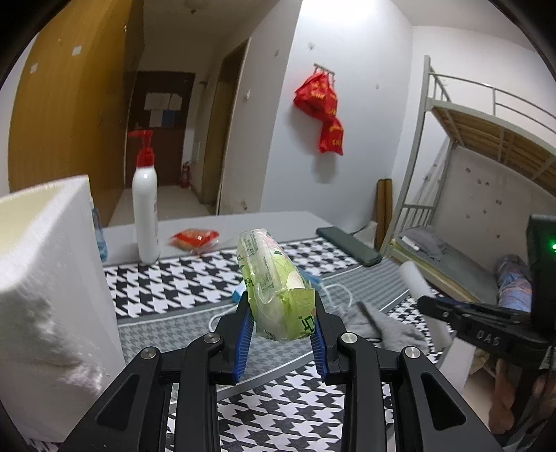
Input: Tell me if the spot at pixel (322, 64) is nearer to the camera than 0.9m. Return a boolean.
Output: False
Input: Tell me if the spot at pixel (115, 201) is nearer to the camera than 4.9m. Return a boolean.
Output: True
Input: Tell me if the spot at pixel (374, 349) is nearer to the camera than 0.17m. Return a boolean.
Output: True
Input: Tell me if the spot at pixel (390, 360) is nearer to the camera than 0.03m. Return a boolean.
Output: False
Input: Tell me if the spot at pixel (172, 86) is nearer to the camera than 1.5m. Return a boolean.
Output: False
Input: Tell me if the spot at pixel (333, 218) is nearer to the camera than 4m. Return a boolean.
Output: True
